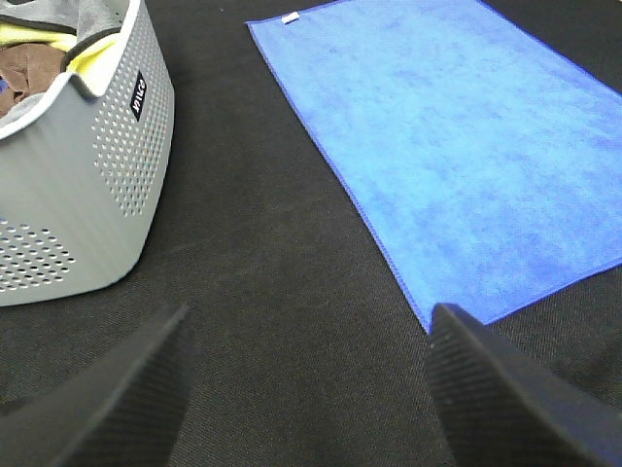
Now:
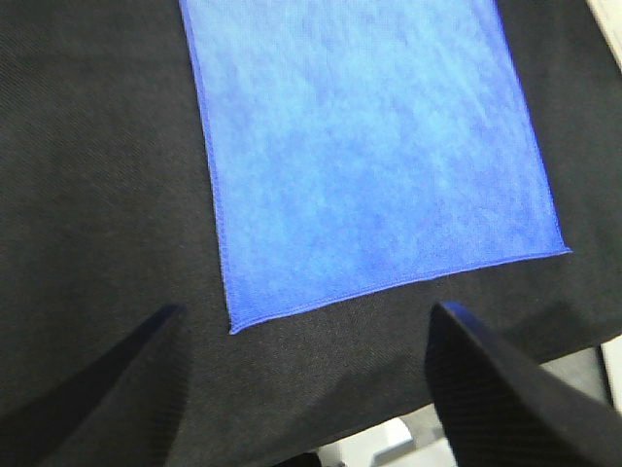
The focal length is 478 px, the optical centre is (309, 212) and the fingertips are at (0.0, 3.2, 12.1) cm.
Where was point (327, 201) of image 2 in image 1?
[478, 238]
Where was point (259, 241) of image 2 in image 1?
[433, 280]
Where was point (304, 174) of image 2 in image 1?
[451, 226]
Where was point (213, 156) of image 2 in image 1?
[377, 237]
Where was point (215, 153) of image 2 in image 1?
[378, 234]
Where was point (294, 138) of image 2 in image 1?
[433, 206]
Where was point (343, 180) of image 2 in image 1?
[486, 220]
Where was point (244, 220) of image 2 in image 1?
[415, 269]
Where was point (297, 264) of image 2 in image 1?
[472, 288]
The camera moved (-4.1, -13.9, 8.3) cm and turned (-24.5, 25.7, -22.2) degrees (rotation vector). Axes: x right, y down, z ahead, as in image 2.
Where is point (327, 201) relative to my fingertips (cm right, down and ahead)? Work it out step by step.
In image 1: (478, 238)
Lens distortion: small
Corrected for the turn = (478, 238) rotated by (24.5, -25.7, 22.2) degrees = (280, 53)
Shift in y = 53 - 201 = -148 px
Pixels from centre = 53 - 212 = -159 px
Depth = (focal length * move down - pixels from centre * move ahead) / shift = (478 * (-13.9) - (-159) * 8.3) / (-148) = (-6644.2 - (-1319.7)) / (-148) = -5324.5 / (-148) = 36.0 cm
Right of the camera = (x - centre x) * depth / focal length = (327 - 309) * 36.0 / 478 = 1.4 cm
Down from the camera = (y - centre y) * depth / focal length = (201 - 212) * 36.0 / 478 = -0.8 cm
Offset = (right, down, depth) - fingertips = (1.4, -0.8, 36.0) - (0.0, 3.2, 12.1) = (1.4, -4.0, 23.9) cm
Would closing now pinch that exact spot? no
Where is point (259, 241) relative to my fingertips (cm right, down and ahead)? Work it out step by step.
In image 1: (433, 280)
Lens distortion: small
Corrected for the turn = (433, 280) rotated by (24.5, -25.7, 22.2) degrees = (223, 73)
Shift in y = 73 - 241 = -168 px
Pixels from centre = 73 - 212 = -139 px
Depth = (focal length * move down - pixels from centre * move ahead) / shift = (478 * (-13.9) - (-139) * 8.3) / (-168) = (-6644.2 - (-1153.7)) / (-168) = -5490.5 / (-168) = 32.7 cm
Right of the camera = (x - centre x) * depth / focal length = (259 - 309) * 32.7 / 478 = -3.4 cm
Down from the camera = (y - centre y) * depth / focal length = (241 - 212) * 32.7 / 478 = 2.0 cm
Offset = (right, down, depth) - fingertips = (-3.4, 2.0, 32.7) - (0.0, 3.2, 12.1) = (-3.4, -1.2, 20.6) cm
Would closing now pinch that exact spot? no
